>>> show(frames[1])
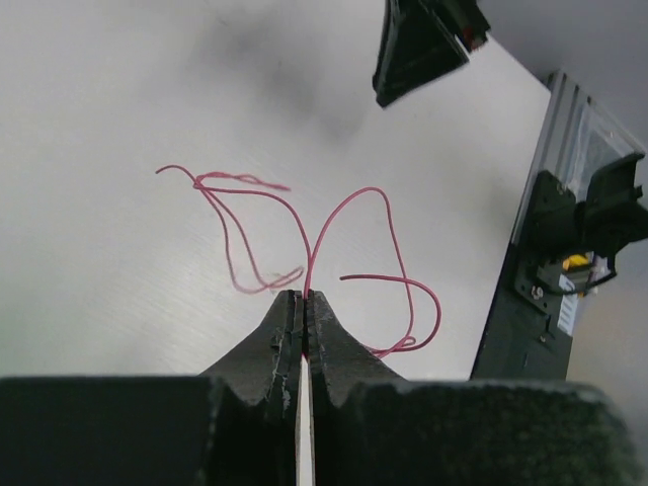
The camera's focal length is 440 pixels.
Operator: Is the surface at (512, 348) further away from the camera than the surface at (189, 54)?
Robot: yep
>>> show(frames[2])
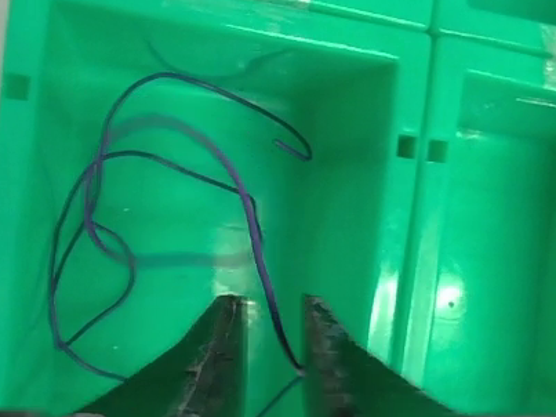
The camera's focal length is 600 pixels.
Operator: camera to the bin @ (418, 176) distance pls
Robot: 18.5 centimetres
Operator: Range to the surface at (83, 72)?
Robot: 23.1 centimetres
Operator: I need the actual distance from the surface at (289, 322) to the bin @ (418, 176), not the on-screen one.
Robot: 9.9 centimetres
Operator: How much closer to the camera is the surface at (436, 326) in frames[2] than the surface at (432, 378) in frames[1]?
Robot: 18.2 centimetres
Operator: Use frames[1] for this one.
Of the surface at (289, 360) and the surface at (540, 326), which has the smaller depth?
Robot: the surface at (289, 360)
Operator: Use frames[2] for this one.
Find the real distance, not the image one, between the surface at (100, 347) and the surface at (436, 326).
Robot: 14.7 centimetres
